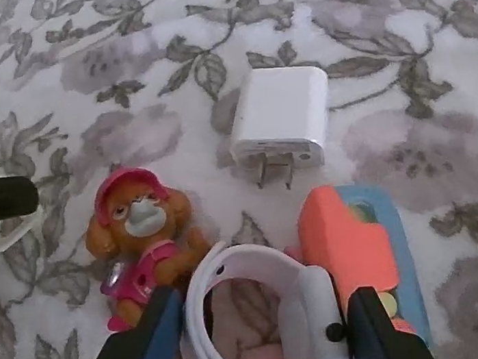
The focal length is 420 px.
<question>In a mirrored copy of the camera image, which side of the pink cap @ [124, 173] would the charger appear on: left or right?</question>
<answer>left</answer>
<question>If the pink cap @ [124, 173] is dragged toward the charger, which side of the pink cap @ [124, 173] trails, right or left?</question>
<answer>left</answer>
